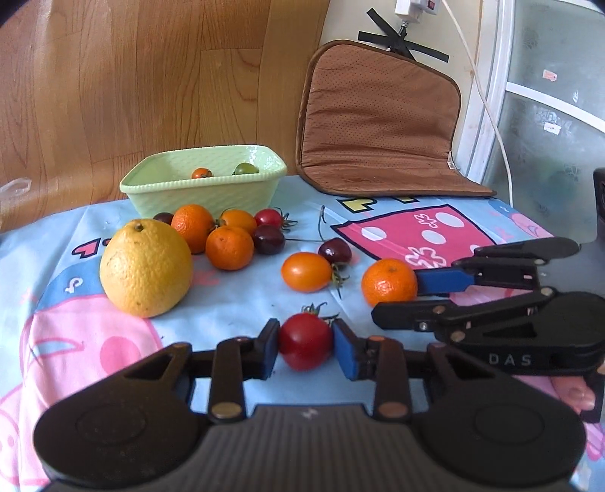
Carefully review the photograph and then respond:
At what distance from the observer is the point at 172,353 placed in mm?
86

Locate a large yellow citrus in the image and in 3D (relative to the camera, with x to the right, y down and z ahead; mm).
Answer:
(146,267), at (-93, 4, 141)

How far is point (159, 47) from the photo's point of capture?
24.9 cm

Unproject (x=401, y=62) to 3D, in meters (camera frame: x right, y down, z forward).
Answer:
(0.163, -0.353, 0.392)

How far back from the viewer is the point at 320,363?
0.456 feet

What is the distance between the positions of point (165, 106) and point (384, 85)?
1.172 feet

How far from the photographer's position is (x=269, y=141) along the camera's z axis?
1.382ft

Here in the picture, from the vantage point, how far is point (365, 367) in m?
0.104

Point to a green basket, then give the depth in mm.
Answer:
(204, 182), 227 mm

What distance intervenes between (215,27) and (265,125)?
179mm

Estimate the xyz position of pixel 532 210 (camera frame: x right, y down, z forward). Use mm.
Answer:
(497, -111, 474)

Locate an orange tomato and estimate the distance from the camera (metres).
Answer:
(306, 271), 0.189 metres

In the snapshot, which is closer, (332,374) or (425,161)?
(332,374)

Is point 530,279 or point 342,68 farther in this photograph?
point 342,68

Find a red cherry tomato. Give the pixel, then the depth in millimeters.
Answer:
(305, 341), 133 millimeters

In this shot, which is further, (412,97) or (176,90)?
(412,97)

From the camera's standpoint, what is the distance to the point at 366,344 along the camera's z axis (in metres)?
0.112

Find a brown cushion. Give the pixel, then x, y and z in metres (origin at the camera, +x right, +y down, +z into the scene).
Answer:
[378,121], at (0.124, -0.248, 0.450)

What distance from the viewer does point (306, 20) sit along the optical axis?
0.979ft

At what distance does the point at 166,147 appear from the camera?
355mm

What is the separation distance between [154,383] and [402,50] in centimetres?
57.1

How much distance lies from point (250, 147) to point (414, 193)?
9.60 inches
